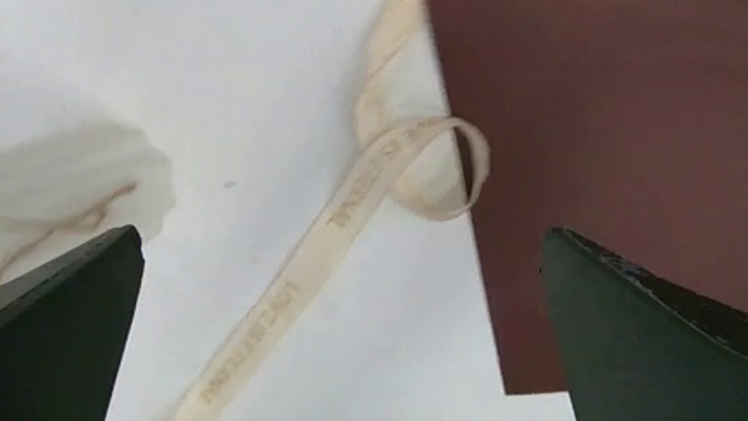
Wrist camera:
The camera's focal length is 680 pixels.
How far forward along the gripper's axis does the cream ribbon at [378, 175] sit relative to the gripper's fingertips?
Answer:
About 16.5 centimeters, forward only.
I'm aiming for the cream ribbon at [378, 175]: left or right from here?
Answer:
Right, judging by the image.
